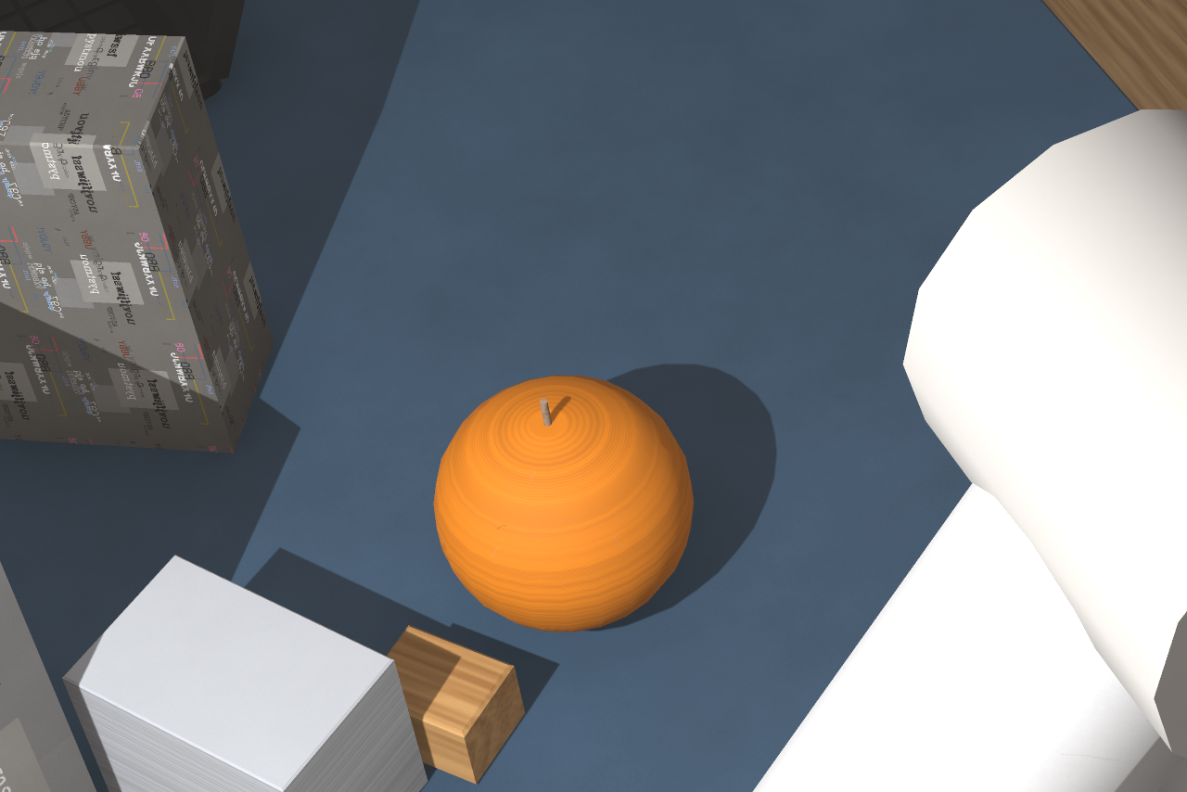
Input: Relative to the camera, is point (257, 81) farther off than point (544, 619)? Format: JSON
Output: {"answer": true}
Input: What is the depth value of the block seen at (456, 701)? Measure in metres. Format: JSON
Output: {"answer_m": 0.933}
Input: How far away does point (975, 54) sit from the point where this was shot? Measure in metres. Format: JSON
Output: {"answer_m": 1.147}
Input: distance from camera to point (285, 399)? Measure in metres. Format: JSON
Output: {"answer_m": 1.068}
Input: Estimate how far from the lens point (507, 88) is. Measure in metres. Format: JSON
Output: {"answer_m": 1.167}
Input: Quick check: how far is the block seen at (456, 701) from point (975, 54)? Measure in metres. Format: JSON
Output: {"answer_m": 0.364}
Input: need distance point (507, 88) to point (285, 399)
Measure in metres. Format: JSON
Output: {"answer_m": 0.173}
